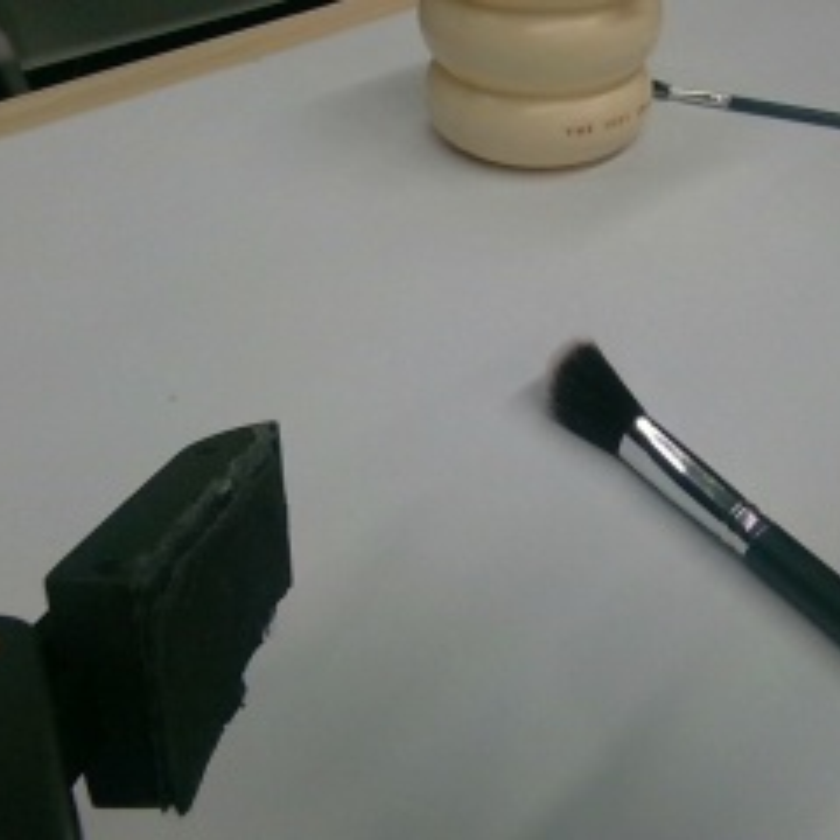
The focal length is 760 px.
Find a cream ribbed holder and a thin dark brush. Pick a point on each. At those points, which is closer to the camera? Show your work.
Cream ribbed holder: pixel (537, 78), depth ≈ 29.9 cm
Thin dark brush: pixel (593, 404), depth ≈ 22.3 cm
Compare the depths: 22.3 < 29.9
Answer: thin dark brush
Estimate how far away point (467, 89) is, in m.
0.315
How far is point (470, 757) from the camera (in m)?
0.164
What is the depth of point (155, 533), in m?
0.070
